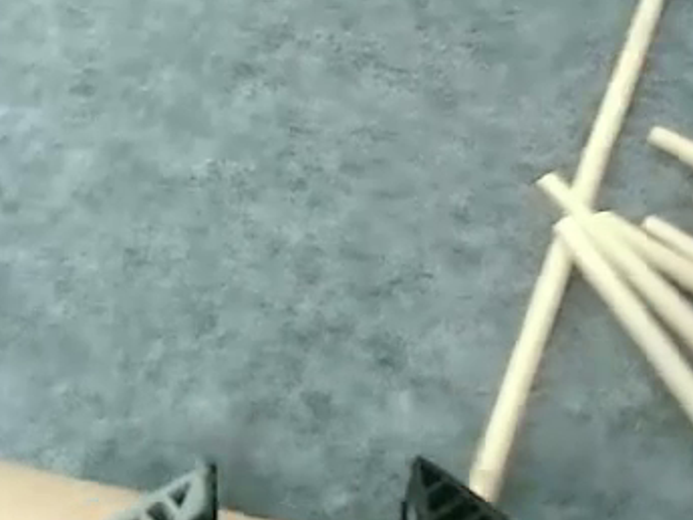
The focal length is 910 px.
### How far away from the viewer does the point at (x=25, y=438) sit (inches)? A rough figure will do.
8 inches

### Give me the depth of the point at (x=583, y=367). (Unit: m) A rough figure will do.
0.20 meters

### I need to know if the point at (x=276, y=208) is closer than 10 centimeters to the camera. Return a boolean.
false

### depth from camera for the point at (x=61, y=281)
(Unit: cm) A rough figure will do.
21 centimeters

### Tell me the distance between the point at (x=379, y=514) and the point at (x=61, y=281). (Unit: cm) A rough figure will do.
9 centimeters

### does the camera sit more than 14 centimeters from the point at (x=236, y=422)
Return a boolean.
true

